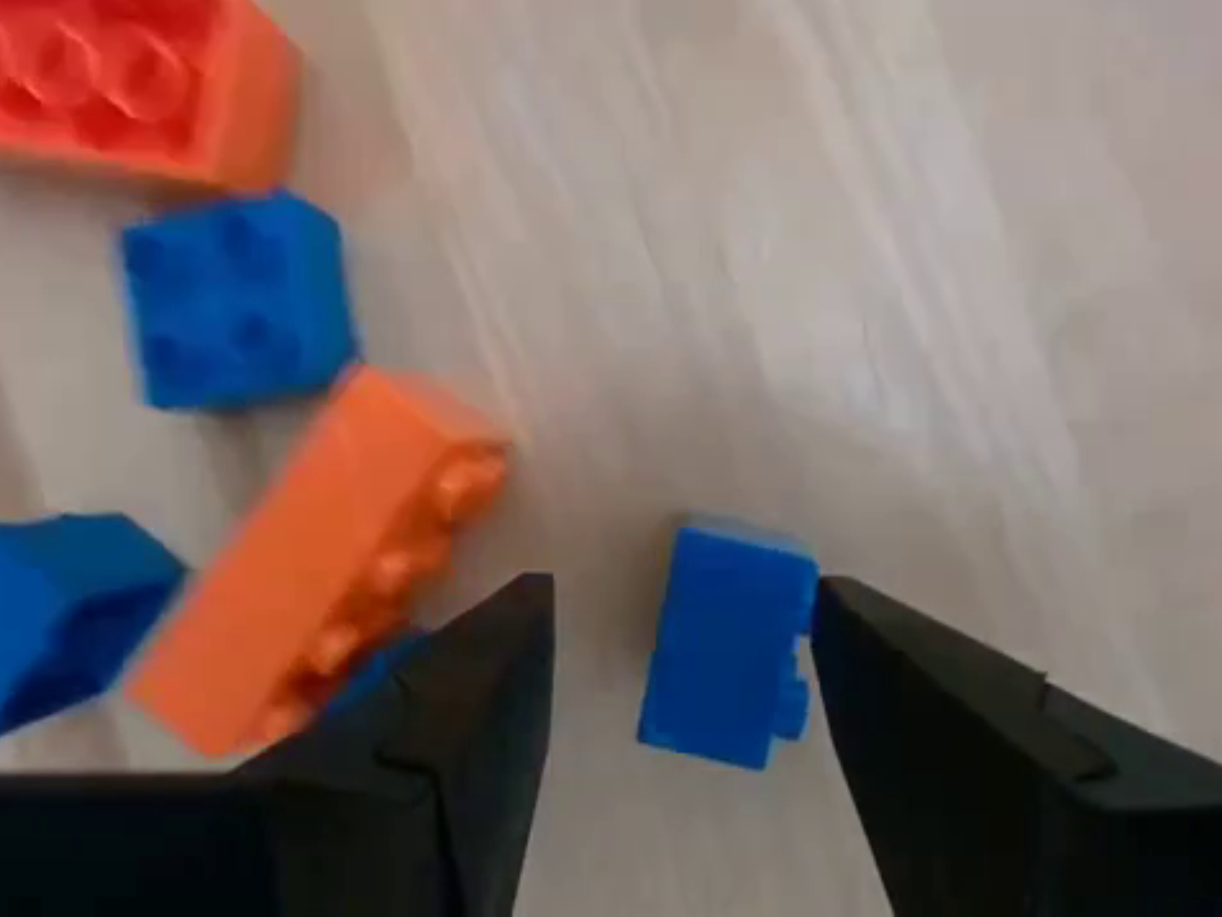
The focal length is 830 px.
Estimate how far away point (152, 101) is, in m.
0.141
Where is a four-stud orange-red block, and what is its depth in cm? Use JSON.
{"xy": [293, 605], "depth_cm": 12.6}
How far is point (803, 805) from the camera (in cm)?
15.0
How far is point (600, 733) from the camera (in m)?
0.153
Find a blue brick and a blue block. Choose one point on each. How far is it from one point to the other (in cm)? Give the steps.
Blue brick: pixel (726, 697), depth ≈ 12.4 cm
Blue block: pixel (236, 275), depth ≈ 13.8 cm
Gap across the image ≈ 10.4 cm
Depth gap = 13.8 - 12.4 = 1.4 cm
Straight-line distance = √(gap across the image² + depth gap²) = √(10.4² + 1.4²) = 10.5 cm
